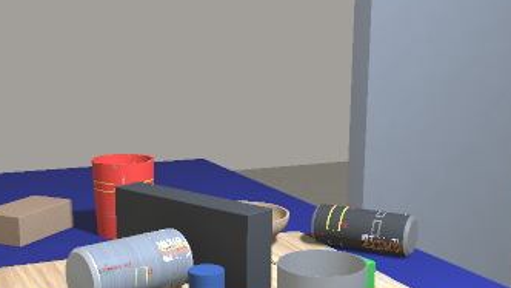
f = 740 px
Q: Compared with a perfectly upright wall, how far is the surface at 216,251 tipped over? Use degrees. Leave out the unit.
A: 0
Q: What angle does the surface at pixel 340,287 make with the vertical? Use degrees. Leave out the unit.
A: 1
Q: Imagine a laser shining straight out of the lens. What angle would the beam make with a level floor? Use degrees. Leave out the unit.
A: 9
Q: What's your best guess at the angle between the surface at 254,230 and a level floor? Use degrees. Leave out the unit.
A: 90
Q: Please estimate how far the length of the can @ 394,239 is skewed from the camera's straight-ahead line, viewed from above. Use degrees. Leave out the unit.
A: 61
